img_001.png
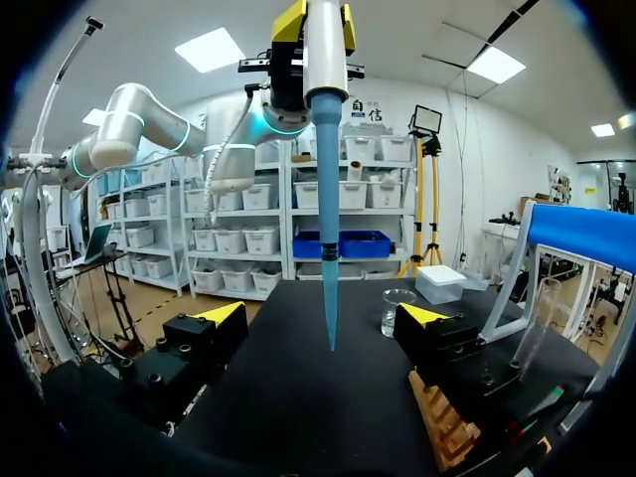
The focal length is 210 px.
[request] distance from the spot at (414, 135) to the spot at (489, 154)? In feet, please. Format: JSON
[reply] {"estimate_ft": 5.3}
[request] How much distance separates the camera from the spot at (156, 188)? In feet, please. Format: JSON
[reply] {"estimate_ft": 7.6}
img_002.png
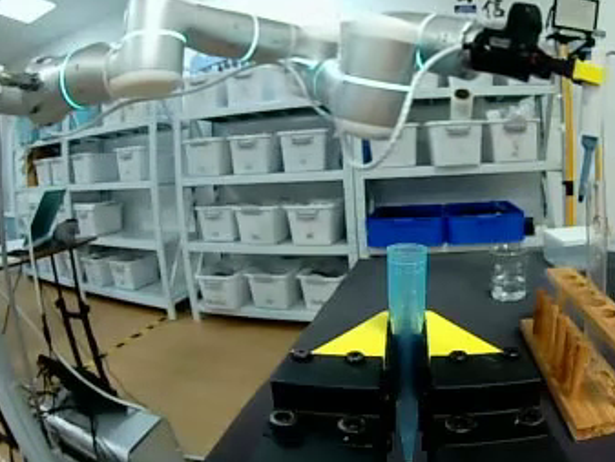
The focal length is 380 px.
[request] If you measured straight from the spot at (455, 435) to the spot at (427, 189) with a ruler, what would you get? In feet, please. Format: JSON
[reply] {"estimate_ft": 8.3}
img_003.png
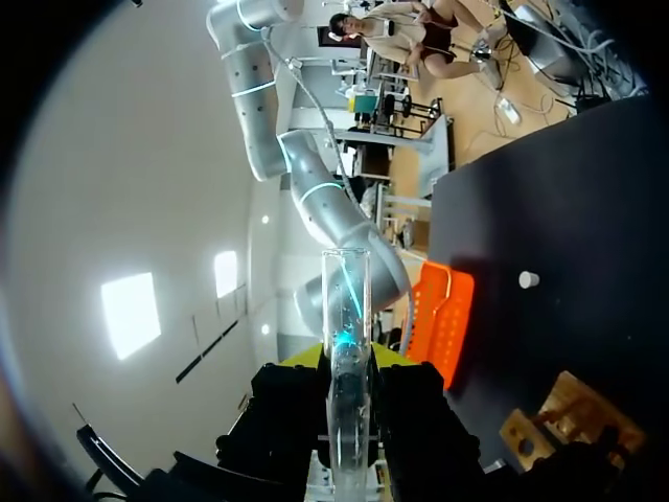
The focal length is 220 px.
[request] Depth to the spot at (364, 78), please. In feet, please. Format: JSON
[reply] {"estimate_ft": 10.6}
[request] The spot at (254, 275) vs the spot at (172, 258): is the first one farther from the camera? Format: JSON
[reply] {"estimate": true}
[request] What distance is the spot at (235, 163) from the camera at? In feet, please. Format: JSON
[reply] {"estimate_ft": 9.2}
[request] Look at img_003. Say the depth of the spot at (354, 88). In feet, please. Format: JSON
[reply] {"estimate_ft": 10.1}
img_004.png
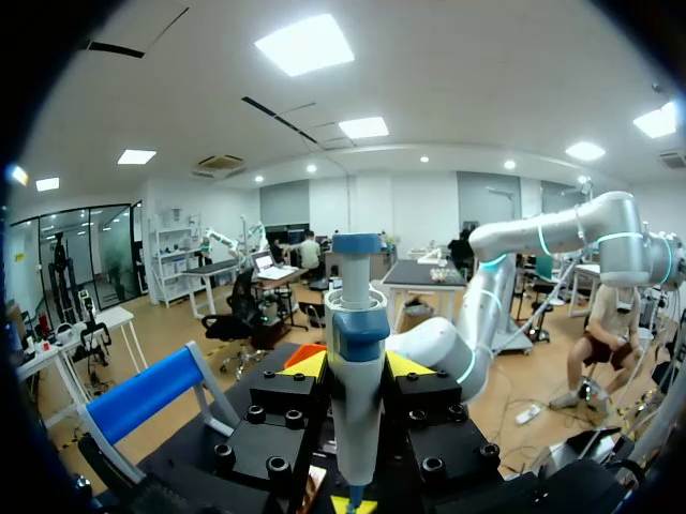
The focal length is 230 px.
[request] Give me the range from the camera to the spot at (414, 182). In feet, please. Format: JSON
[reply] {"estimate_ft": 15.9}
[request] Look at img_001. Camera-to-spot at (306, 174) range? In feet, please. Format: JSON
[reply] {"estimate_ft": 7.2}
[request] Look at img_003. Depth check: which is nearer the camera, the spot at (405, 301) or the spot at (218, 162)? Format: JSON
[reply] {"estimate": "spot at (218, 162)"}
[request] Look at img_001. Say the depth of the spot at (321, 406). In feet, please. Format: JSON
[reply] {"estimate_ft": 0.7}
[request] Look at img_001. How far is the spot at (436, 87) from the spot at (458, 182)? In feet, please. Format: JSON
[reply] {"estimate_ft": 4.4}
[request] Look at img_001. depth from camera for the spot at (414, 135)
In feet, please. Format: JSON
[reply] {"estimate_ft": 5.1}
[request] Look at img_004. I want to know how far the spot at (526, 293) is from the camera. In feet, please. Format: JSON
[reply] {"estimate_ft": 11.4}
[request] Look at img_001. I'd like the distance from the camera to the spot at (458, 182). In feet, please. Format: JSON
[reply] {"estimate_ft": 7.1}
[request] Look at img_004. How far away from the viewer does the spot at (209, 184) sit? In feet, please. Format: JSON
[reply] {"estimate_ft": 14.1}
